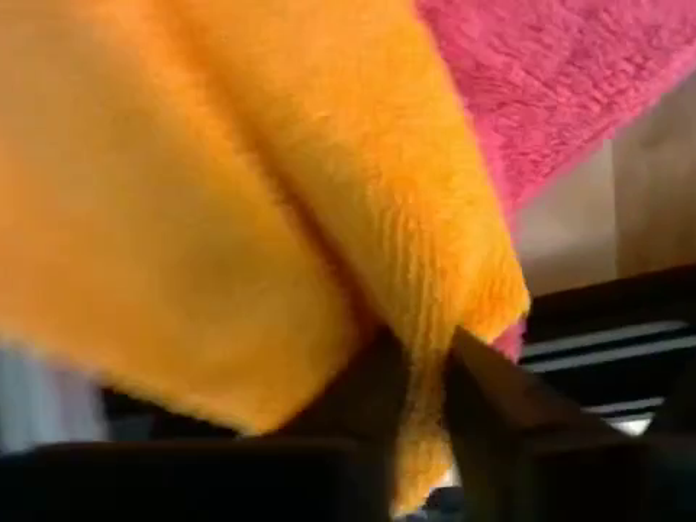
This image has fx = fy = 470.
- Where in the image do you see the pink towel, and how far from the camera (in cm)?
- [589, 73], 11.4 cm
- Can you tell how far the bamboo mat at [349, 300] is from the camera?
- I don't see any bamboo mat in this image.
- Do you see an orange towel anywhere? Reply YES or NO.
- YES.
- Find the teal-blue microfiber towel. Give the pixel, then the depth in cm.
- I can't spot any teal-blue microfiber towel.
